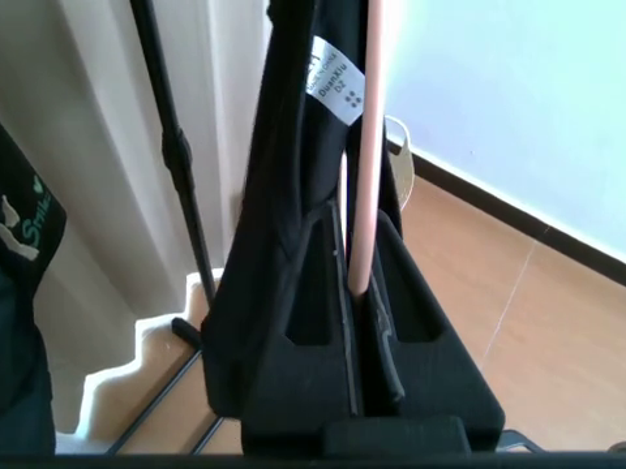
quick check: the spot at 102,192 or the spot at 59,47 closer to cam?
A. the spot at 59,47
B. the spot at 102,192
A.

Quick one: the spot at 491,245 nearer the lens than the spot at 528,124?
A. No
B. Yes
A.

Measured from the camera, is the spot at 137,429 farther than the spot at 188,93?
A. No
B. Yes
B.

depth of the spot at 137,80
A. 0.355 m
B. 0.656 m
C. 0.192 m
B.

